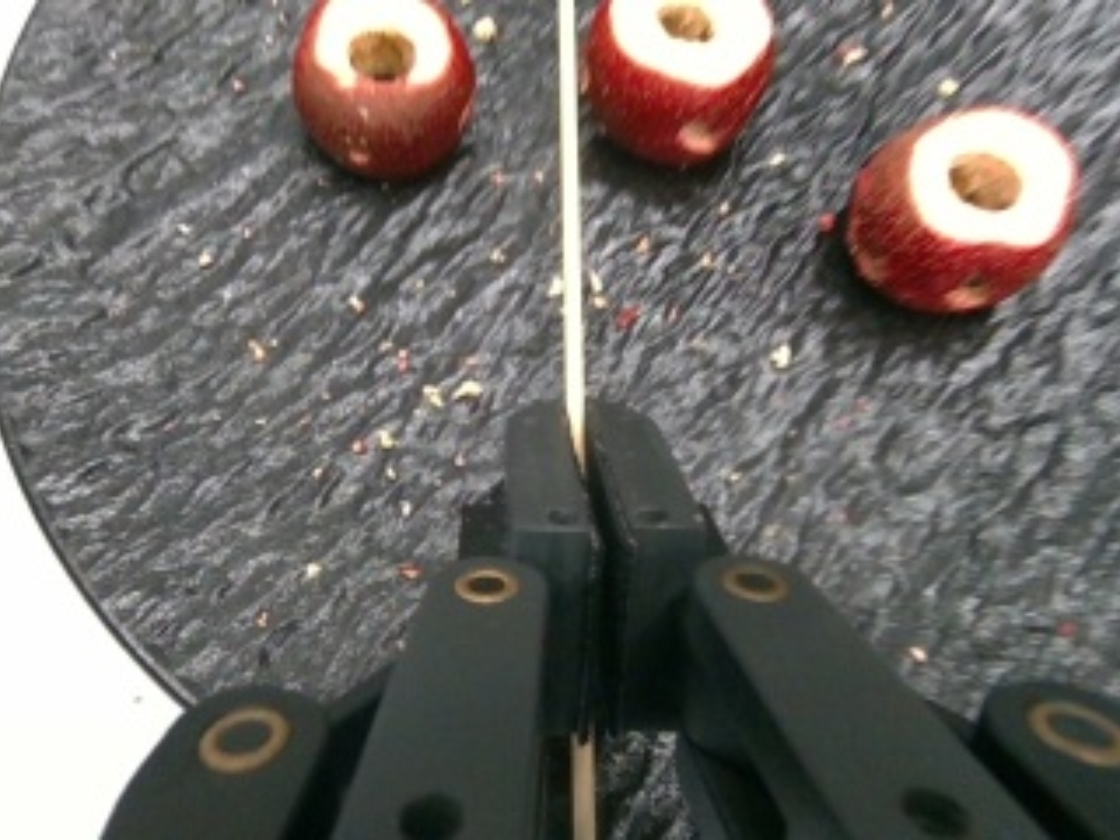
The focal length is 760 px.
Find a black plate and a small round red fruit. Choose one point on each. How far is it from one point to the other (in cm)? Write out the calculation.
Black plate: at (974, 463), depth ~ 11.6 cm
Small round red fruit: at (383, 64), depth ~ 12.4 cm
Difference in the image plane ~ 11.2 cm
Depth difference = 12.4 - 11.6 = 0.8 cm
Straight-line distance = sqrt(difference in the image plane**2 + depth difference**2) = sqrt(11.2**2 + 0.8**2) = 11.2 cm
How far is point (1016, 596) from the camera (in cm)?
10.7
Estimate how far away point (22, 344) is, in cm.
11.2
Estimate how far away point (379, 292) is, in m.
0.126
